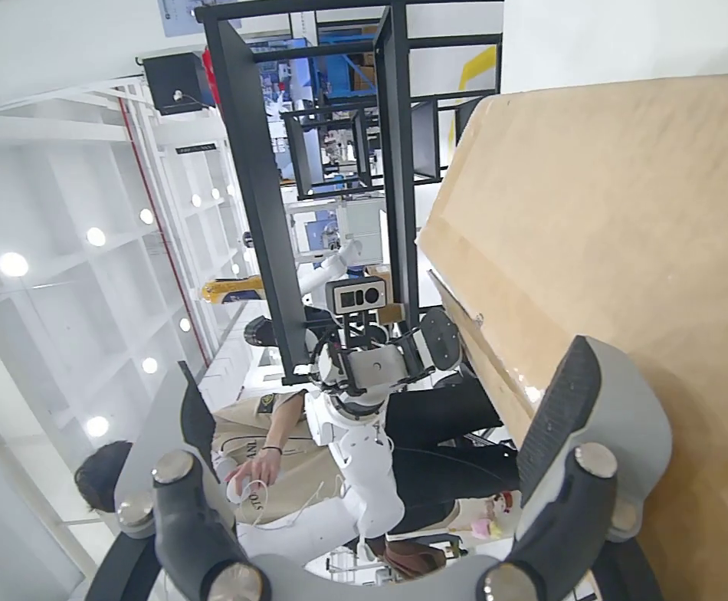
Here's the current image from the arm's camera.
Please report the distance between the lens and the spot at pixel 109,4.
Approximately 299.7 cm.
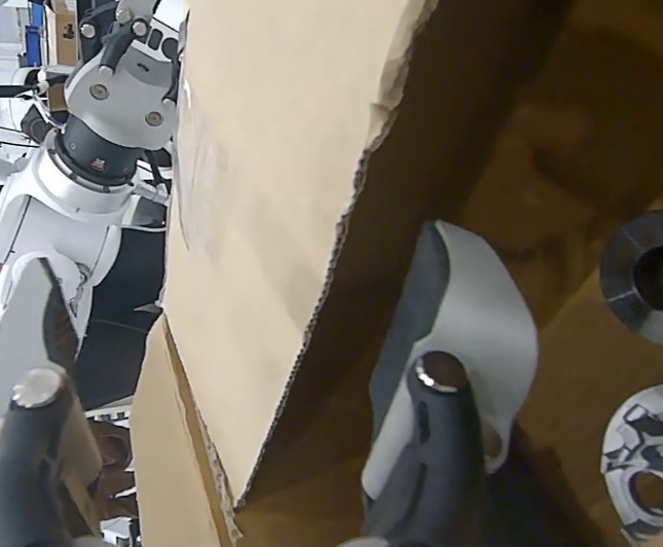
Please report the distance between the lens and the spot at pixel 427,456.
Approximately 7.6 cm.
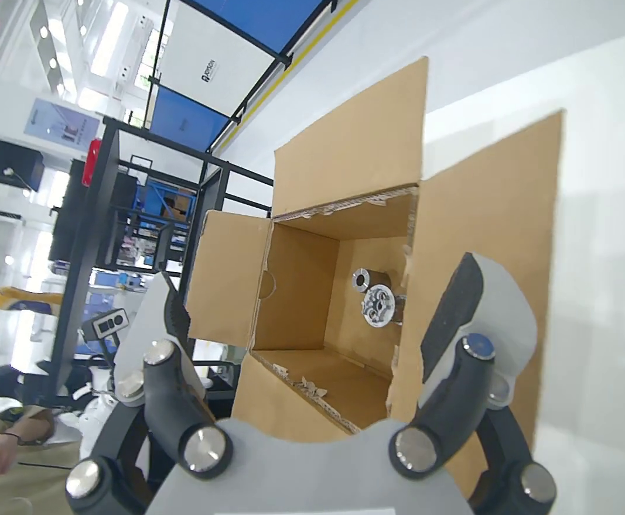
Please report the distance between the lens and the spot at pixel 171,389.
Approximately 7.2 cm.
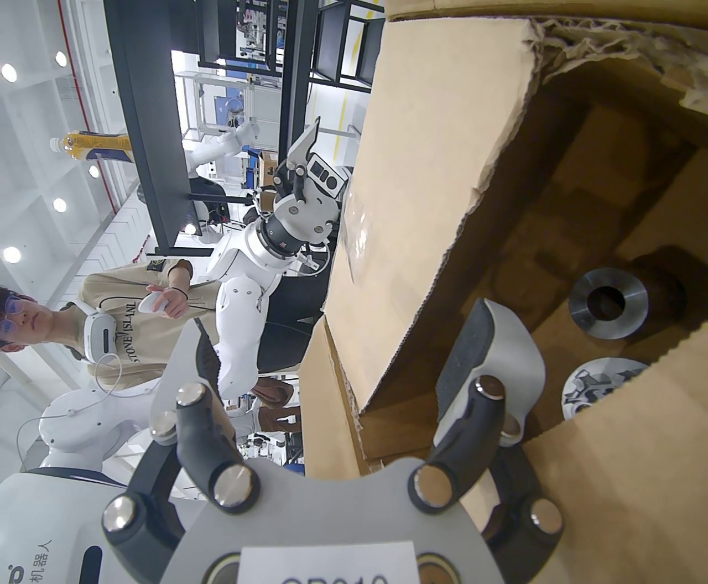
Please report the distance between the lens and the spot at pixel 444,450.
Approximately 6.3 cm.
